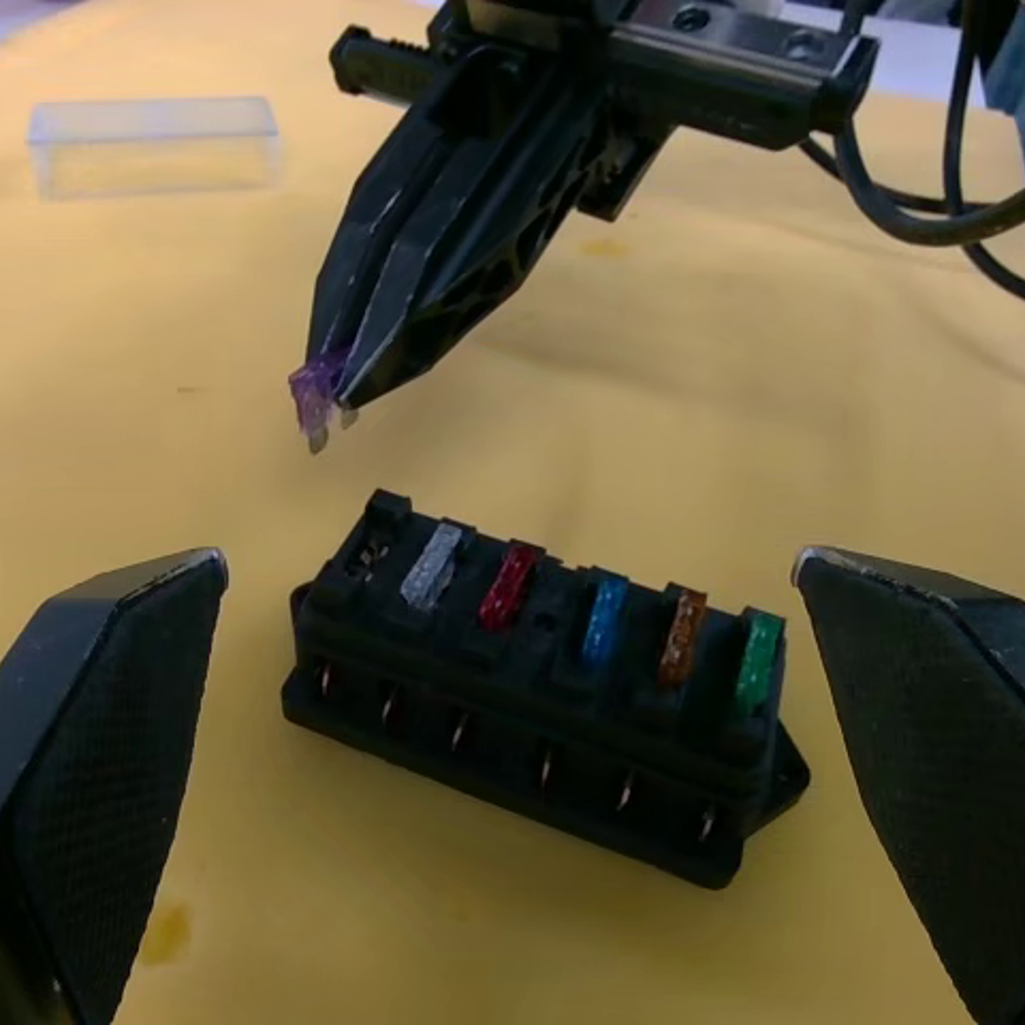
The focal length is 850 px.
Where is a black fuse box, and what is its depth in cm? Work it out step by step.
Location: (502, 705)
Edges: (311, 583), (808, 778)
Size in pixels = √((808 - 311)² + (778 - 583)²) = 534 px
True size ≈ 10.5 cm
Depth = focal length · true size / size in pixels = 850 · 10.5 / 534 = 16.7 cm
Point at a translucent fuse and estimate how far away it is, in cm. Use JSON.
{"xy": [426, 581], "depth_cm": 16.3}
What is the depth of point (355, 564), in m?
0.171
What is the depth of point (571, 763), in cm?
15.8
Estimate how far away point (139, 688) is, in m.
0.077
